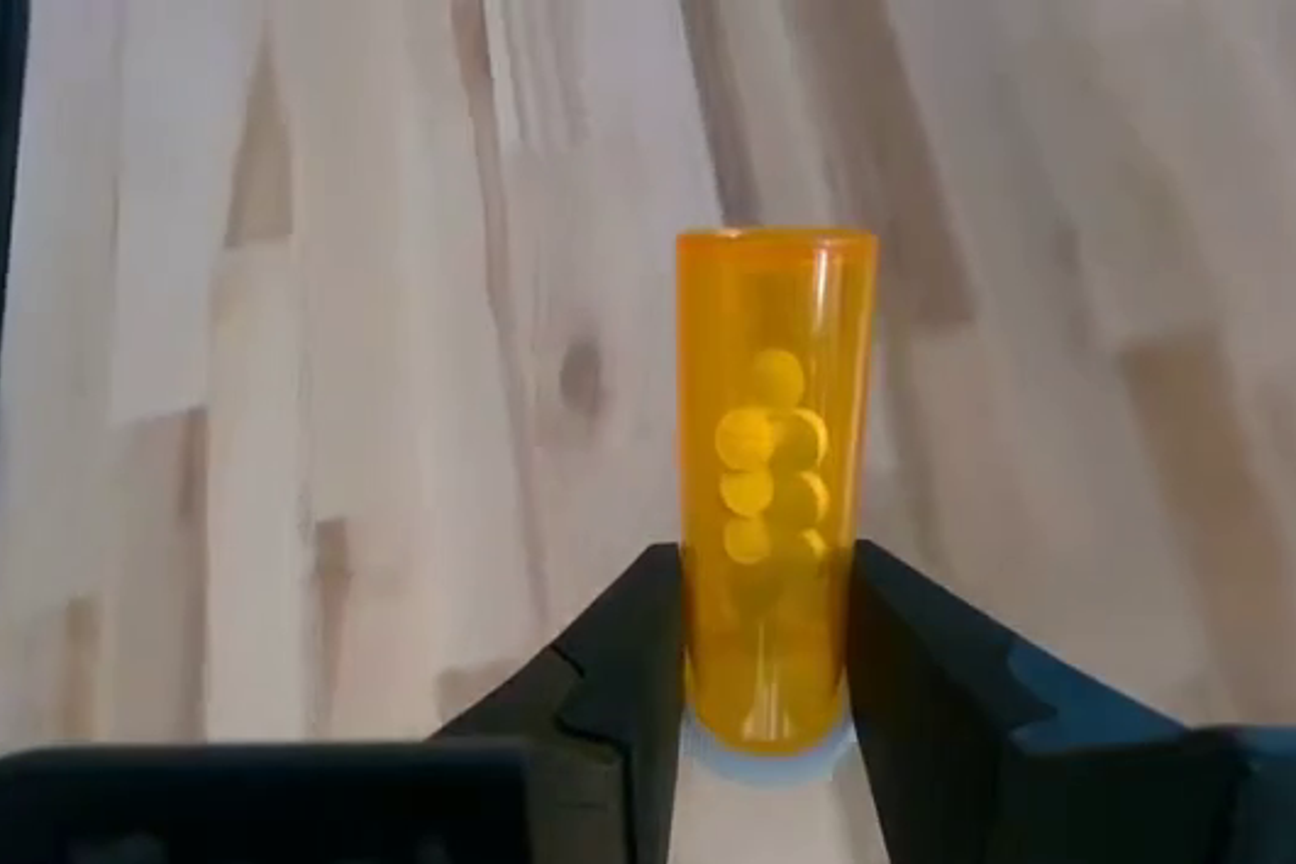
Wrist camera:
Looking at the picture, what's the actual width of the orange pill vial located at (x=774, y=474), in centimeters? Around 2.0 centimeters, I'd say.
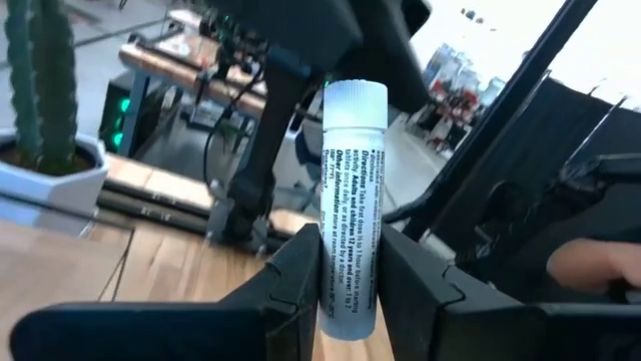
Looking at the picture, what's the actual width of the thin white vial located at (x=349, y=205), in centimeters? Around 1.7 centimeters, I'd say.
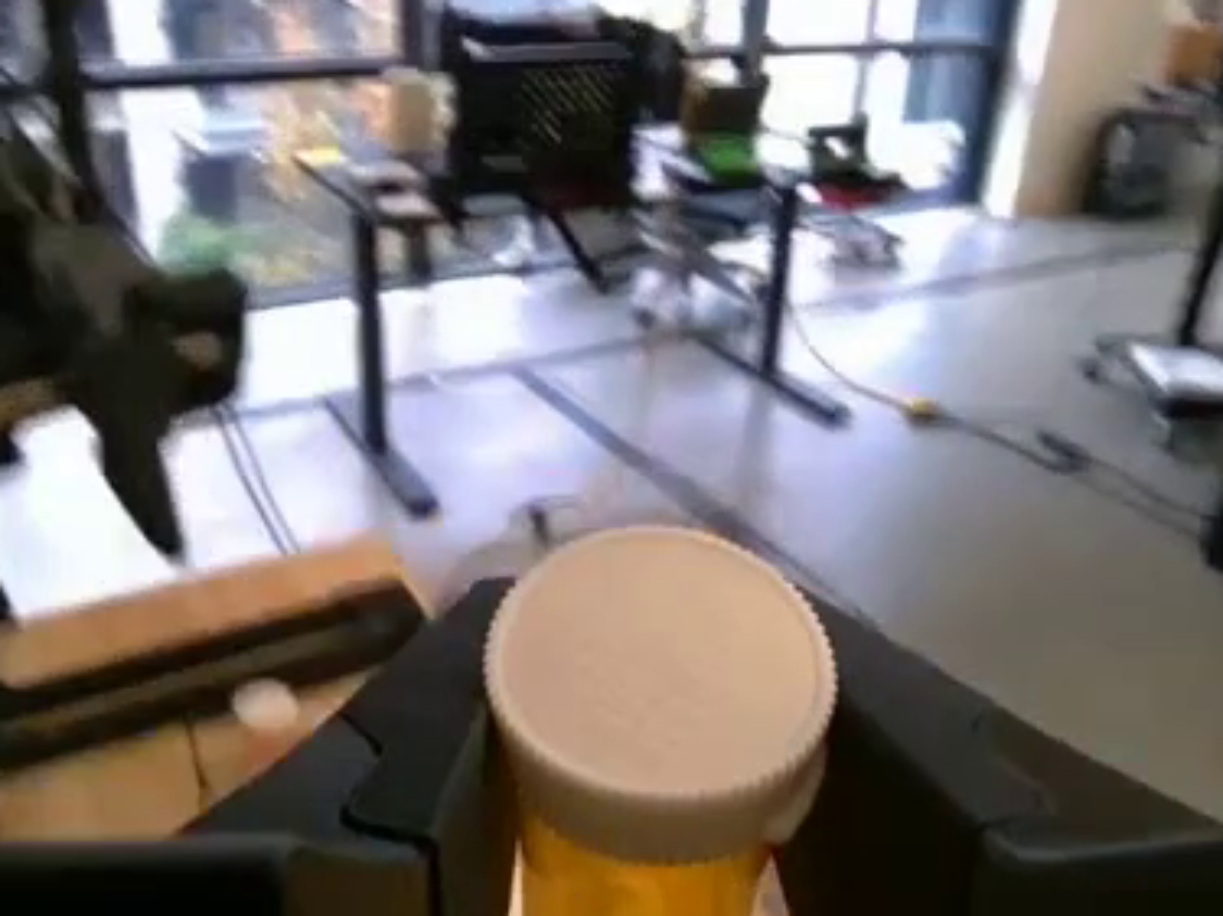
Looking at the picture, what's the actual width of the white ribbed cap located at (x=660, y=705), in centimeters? Around 2.5 centimeters, I'd say.
